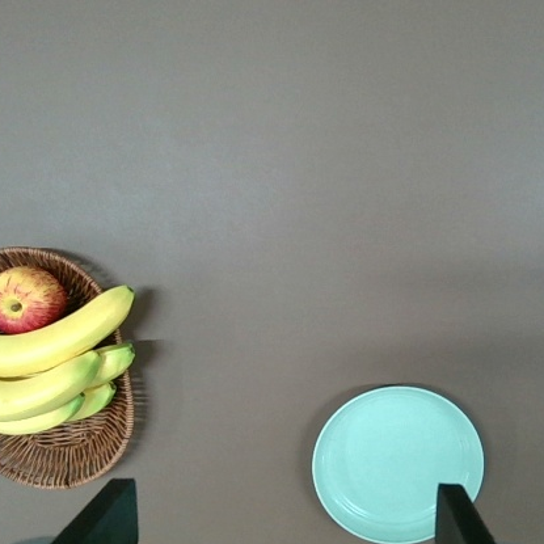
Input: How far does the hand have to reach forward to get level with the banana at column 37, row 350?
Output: approx. 340 millimeters
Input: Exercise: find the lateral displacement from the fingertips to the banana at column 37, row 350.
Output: left: 272 millimeters
